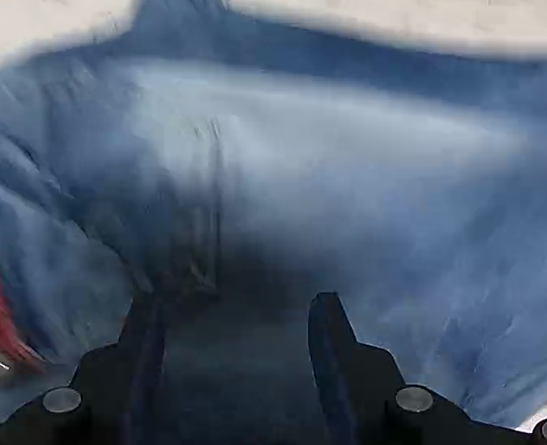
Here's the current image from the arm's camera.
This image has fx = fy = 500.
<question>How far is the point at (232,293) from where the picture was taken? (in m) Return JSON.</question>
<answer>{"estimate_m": 0.142}</answer>
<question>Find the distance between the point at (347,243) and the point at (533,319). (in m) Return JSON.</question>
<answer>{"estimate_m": 0.094}</answer>
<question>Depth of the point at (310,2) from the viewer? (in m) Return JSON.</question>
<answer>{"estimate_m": 0.268}</answer>
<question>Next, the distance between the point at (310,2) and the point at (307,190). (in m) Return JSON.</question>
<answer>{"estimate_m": 0.160}</answer>
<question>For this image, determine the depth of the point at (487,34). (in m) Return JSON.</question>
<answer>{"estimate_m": 0.278}</answer>
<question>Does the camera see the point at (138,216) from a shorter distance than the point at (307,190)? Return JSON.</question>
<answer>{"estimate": true}</answer>
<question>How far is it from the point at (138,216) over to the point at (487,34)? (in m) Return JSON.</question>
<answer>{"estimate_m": 0.252}</answer>
